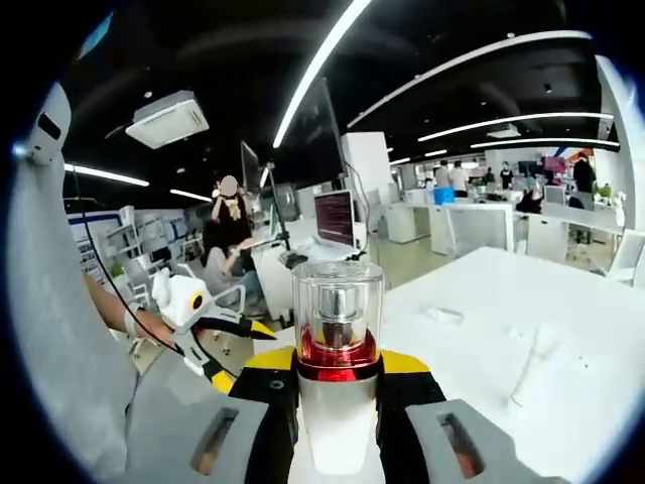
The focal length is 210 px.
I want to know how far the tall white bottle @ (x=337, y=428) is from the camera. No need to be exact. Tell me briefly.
Along the camera's viewing axis, the tall white bottle @ (x=337, y=428) is 83 mm out.
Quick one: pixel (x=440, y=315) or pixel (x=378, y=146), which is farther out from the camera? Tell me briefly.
Comparing pixel (x=378, y=146) with pixel (x=440, y=315), the object at greater depth is pixel (x=378, y=146).
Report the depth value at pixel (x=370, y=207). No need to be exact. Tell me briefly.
The depth of pixel (x=370, y=207) is 4631 mm.
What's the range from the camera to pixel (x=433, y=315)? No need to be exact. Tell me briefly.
From the viewpoint of this photo, pixel (x=433, y=315) is 529 mm away.
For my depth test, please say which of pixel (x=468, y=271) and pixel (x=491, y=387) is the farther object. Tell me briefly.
Checking pixel (x=468, y=271) against pixel (x=491, y=387), the farther from the camera turns out to be pixel (x=468, y=271).
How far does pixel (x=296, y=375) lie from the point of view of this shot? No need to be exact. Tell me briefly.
In this image, the depth of pixel (x=296, y=375) is roughly 84 mm.
